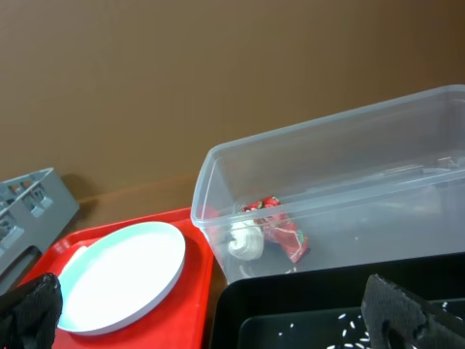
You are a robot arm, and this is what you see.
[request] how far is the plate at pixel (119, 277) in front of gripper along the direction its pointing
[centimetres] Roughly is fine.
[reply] Around 25 centimetres to go.
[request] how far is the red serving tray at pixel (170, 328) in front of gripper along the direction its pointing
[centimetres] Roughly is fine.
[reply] Around 15 centimetres to go.
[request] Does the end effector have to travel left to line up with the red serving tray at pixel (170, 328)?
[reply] Yes
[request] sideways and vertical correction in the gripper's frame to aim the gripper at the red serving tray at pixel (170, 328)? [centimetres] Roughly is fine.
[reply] The alignment correction needed for the red serving tray at pixel (170, 328) in the end effector's frame is 4 centimetres left and 20 centimetres down.
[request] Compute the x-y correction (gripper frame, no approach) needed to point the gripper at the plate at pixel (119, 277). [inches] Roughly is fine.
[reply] The alignment correction needed for the plate at pixel (119, 277) in the gripper's frame is 5 inches left and 9 inches down.
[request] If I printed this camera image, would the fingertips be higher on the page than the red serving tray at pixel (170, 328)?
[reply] Yes.
